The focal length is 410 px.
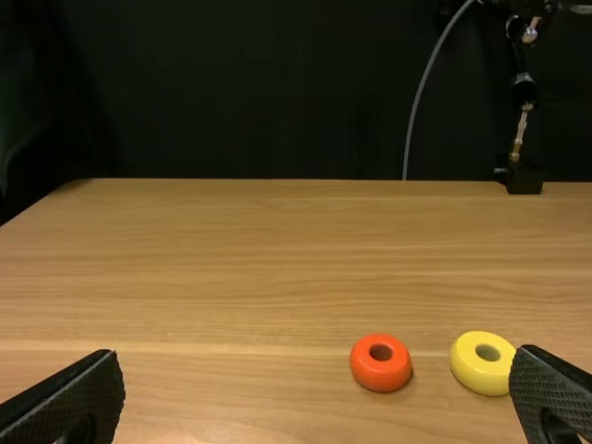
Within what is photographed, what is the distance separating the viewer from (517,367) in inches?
3.00

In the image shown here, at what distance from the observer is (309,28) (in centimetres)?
60.1

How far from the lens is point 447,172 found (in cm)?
68.9

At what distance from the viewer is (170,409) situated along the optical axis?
0.273 metres

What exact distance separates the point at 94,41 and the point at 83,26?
2.3 cm

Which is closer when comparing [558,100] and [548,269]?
[548,269]

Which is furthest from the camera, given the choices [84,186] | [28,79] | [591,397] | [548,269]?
[84,186]

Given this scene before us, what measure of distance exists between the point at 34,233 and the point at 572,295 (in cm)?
58.6

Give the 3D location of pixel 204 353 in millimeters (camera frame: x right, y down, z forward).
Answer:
(-71, 102, 316)

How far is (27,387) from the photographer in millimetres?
292

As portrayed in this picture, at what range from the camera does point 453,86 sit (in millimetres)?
629

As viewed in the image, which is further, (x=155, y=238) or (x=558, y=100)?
(x=558, y=100)

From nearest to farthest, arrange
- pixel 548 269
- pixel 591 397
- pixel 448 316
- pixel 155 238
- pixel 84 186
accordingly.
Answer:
pixel 591 397 < pixel 448 316 < pixel 548 269 < pixel 155 238 < pixel 84 186

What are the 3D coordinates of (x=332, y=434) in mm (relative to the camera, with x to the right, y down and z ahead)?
(23, 132, 252)

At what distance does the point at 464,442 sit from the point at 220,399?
6.24 inches

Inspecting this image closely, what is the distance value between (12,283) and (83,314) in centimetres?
10.3

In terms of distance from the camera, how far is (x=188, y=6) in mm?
594

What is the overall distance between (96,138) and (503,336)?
0.659 m

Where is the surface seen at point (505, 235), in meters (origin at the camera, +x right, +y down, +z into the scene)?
(0.243, 0.016, 0.462)

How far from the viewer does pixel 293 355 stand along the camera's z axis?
31.2 centimetres

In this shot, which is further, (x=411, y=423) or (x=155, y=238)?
(x=155, y=238)

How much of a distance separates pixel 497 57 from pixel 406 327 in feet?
1.590

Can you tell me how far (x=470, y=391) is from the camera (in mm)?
276
